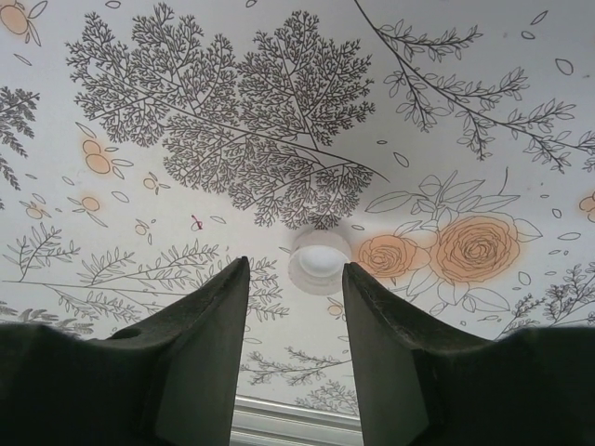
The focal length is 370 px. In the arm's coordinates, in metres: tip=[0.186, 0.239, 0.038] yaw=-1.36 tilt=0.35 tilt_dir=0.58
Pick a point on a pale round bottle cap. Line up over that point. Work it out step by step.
Pale round bottle cap: pixel (319, 261)
Spot straight below the gripper: (304, 230)
Error right in the picture ~ 0.008 m
Error up in the picture ~ -0.018 m
Picture right, in the arm's axes = (cos(yaw), sin(yaw)) = (cos(-1.36), sin(-1.36)) = (0.209, -0.978)
Picture up, in the arm's axes = (-sin(yaw), cos(yaw)) = (0.978, 0.209)
Move = error right * picture right + error up * picture up = 0.008 * (0.209, -0.978) + (-0.018) * (0.978, 0.209) = (-0.016, -0.012) m
Target = tip + move = (0.186, 0.239) + (-0.016, -0.012) = (0.170, 0.227) m
Length of the move = sqrt((-0.016)**2 + (-0.012)**2) = 0.02000 m
Lined up before moving (within 0.02 m)? 0.02000 >= 0.02, so no
